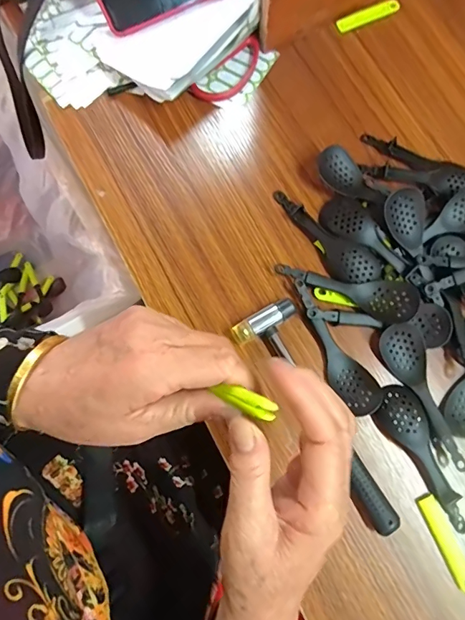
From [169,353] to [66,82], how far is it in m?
0.358

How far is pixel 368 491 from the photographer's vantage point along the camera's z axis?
1.153ft

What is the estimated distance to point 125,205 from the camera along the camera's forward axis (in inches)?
16.29

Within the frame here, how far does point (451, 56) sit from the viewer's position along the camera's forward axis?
18.24 inches

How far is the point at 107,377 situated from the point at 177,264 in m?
0.184

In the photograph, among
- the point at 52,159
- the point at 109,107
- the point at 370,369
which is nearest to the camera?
the point at 370,369

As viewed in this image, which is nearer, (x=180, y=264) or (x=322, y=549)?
(x=322, y=549)

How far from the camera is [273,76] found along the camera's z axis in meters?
0.451

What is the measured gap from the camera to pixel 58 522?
29.5 cm

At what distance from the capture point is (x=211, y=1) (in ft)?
1.427

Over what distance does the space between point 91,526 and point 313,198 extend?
34.5 centimetres

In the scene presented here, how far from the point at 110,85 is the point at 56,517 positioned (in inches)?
16.03

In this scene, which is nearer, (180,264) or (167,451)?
(180,264)

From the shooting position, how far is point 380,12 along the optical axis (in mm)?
465

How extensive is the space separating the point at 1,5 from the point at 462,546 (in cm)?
70.3

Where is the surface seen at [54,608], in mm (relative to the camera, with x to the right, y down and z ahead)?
(-87, 146, 213)

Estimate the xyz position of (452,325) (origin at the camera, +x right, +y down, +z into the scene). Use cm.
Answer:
(19.9, 1.4, 37.7)

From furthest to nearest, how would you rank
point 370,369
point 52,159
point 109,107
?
point 52,159
point 109,107
point 370,369

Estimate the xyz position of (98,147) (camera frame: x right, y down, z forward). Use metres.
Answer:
(-0.136, -0.166, 0.429)

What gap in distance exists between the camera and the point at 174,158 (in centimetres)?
42.7

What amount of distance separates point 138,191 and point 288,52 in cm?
22.7

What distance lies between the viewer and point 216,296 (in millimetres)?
394

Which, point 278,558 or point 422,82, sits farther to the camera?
point 422,82
